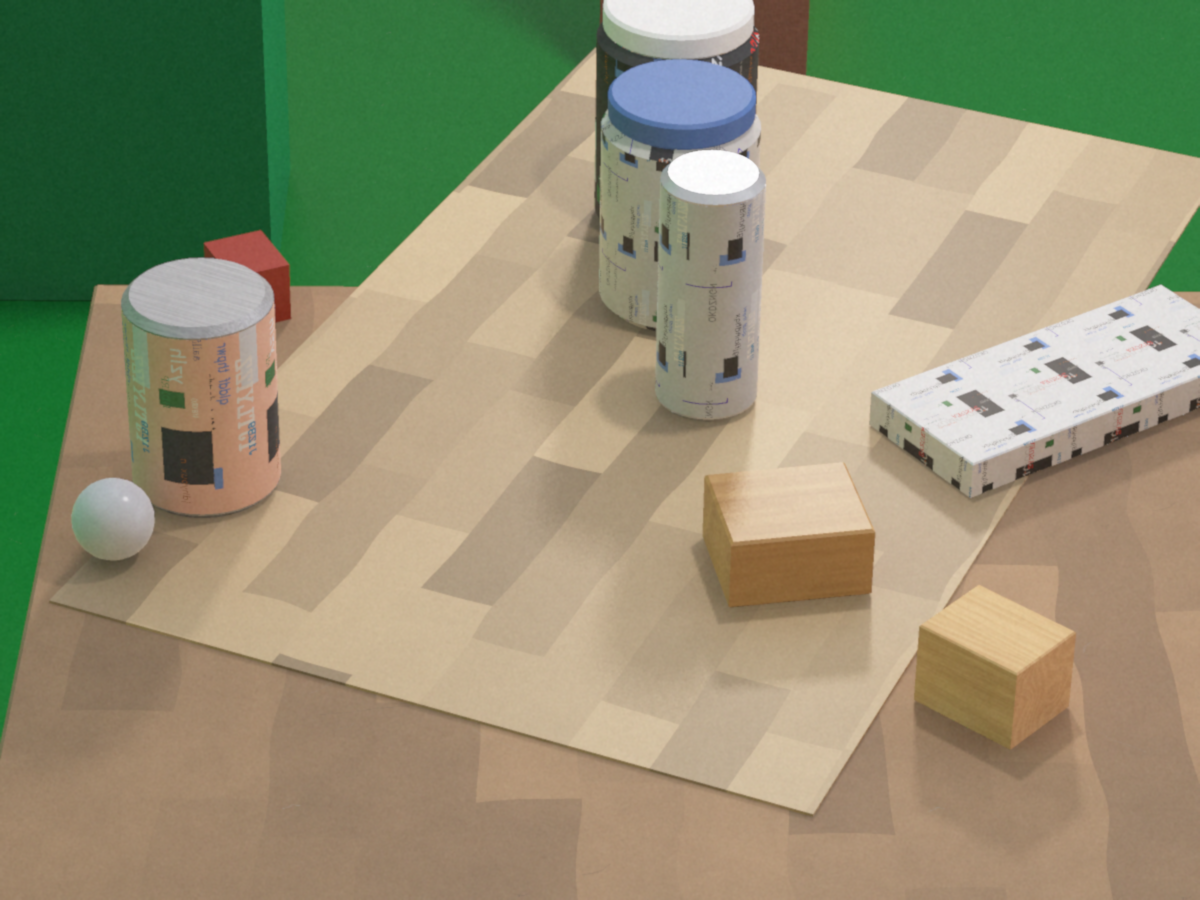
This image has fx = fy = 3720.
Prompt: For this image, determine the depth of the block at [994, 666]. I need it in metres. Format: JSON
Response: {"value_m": 1.68}

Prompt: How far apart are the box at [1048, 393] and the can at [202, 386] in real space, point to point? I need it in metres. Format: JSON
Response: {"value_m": 0.44}

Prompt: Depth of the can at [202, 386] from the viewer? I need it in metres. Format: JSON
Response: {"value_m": 1.79}

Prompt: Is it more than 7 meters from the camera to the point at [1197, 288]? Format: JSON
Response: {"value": false}

